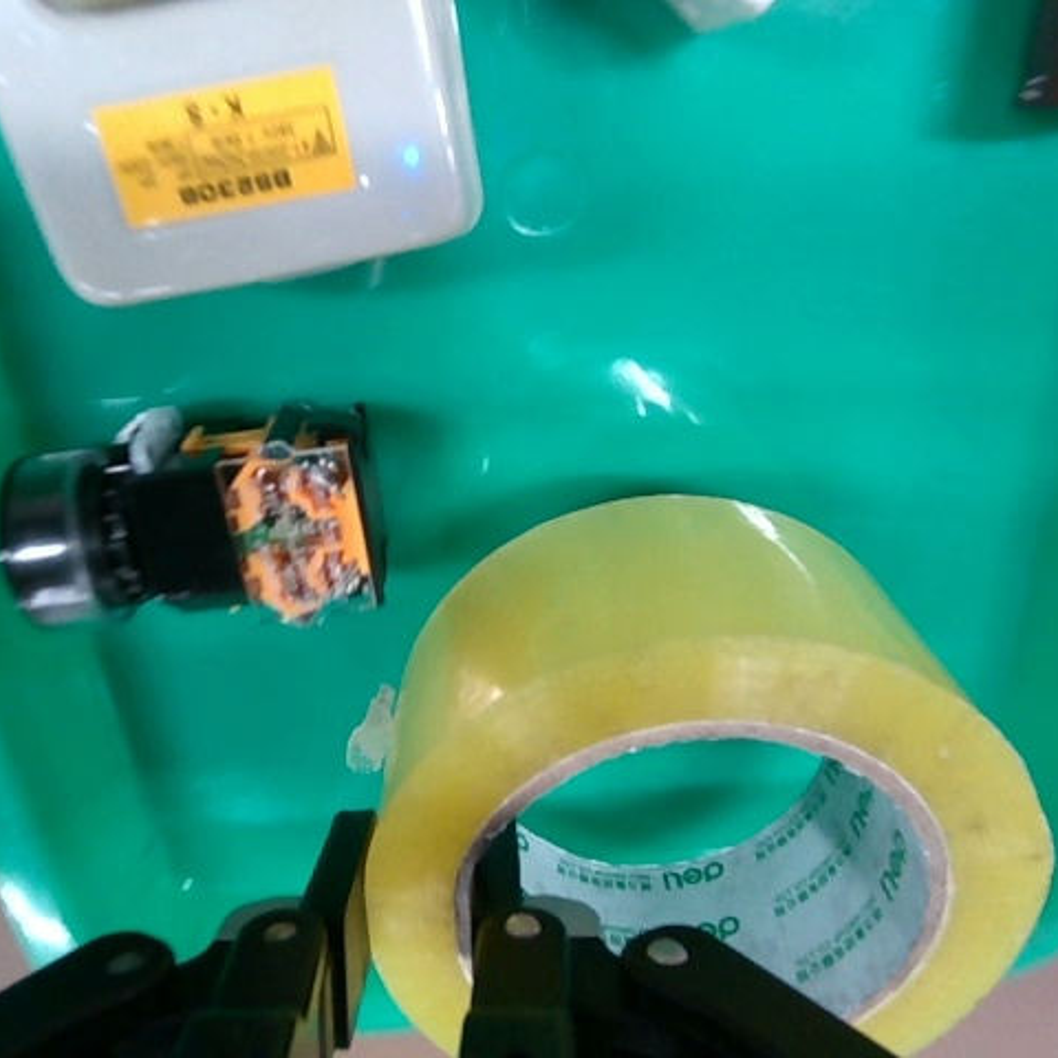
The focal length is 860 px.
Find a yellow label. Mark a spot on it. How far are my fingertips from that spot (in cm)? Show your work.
Where the fingertips would meet: pixel (425, 861), depth ≈ 16.4 cm
Yellow label: pixel (243, 144), depth ≈ 10.5 cm
Ahead = object depth − fingertip depth = 10.5 − 16.4 = -5.9 cm
Right of the fingertips ≈ -1.9 cm
Down from the fingertips ≈ -11.1 cm
Total distance = √(ahead² + right² + down²) = √((-5.9)² + (-1.9)² + (-11.1)²) = 12.7 cm
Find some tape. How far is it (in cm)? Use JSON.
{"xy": [664, 618], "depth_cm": 12.0}
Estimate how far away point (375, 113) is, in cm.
10.5
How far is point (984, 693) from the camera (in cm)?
20.8
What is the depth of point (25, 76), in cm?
10.1
